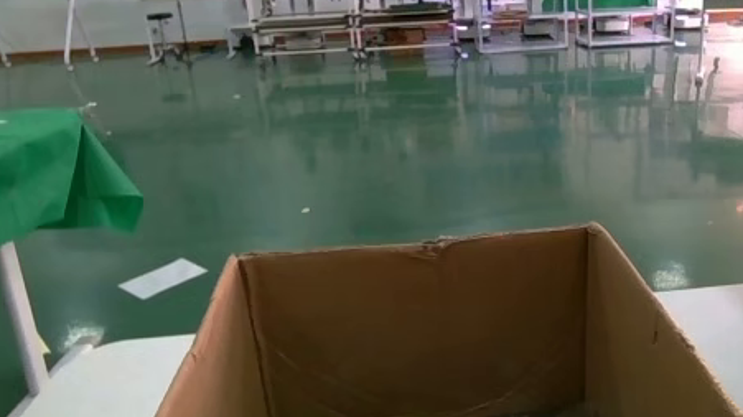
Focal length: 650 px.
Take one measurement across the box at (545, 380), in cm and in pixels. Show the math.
Physical span ≈ 26.6 cm
Opposite edges: (199, 331), (736, 407)
Span in pixels = sqrt((736 - 199)^2 + (407 - 331)^2) = 542 px
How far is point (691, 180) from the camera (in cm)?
302.7
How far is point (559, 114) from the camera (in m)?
4.128
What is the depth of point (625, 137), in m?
3.654
